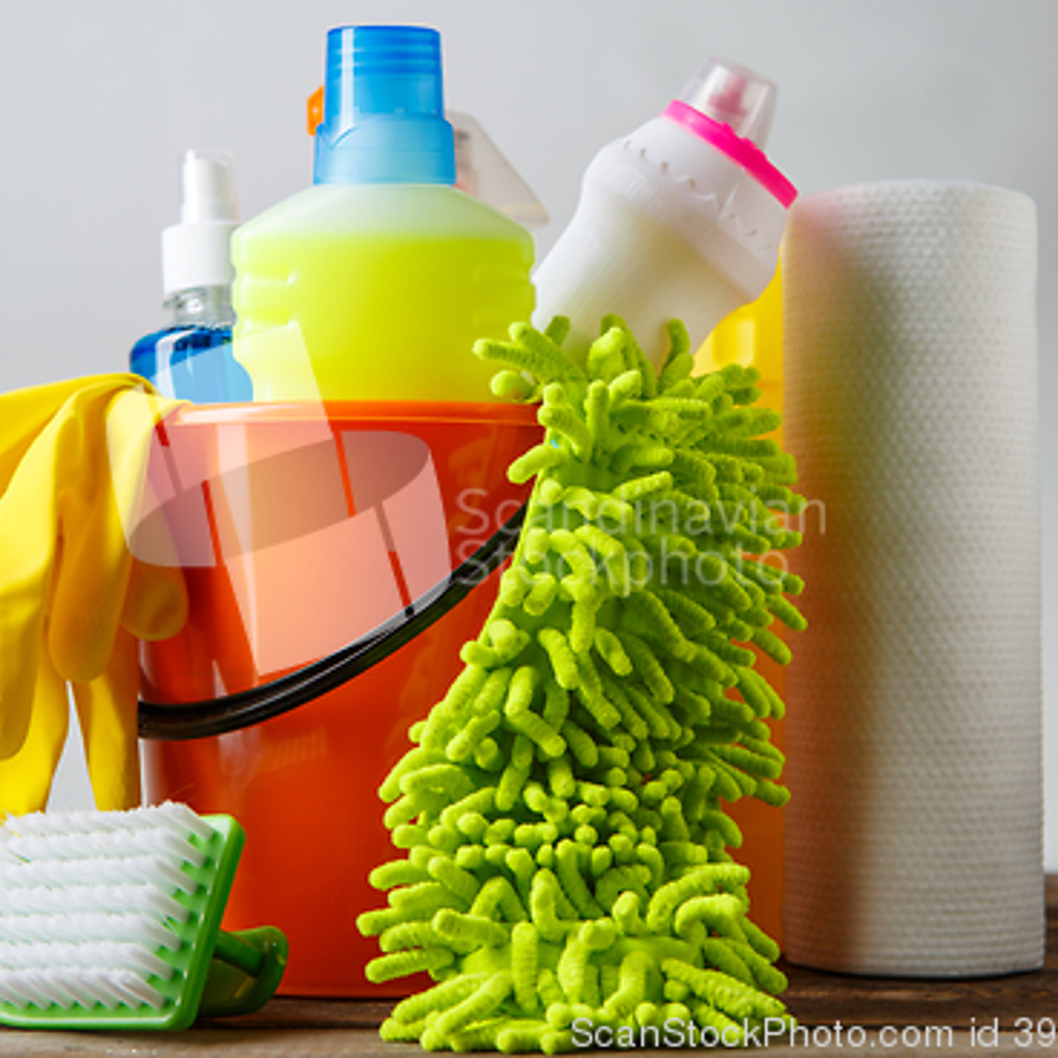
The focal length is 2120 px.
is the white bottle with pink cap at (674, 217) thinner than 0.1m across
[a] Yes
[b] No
[a]
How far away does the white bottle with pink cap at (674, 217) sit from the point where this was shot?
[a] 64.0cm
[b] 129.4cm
[a]
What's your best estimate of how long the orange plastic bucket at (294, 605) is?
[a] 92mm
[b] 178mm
[b]
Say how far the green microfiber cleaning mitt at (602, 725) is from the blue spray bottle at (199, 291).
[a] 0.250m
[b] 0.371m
[a]
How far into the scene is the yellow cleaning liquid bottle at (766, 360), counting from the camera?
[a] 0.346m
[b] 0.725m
[b]
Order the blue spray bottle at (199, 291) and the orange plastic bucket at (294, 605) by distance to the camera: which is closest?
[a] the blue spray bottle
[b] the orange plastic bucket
[b]
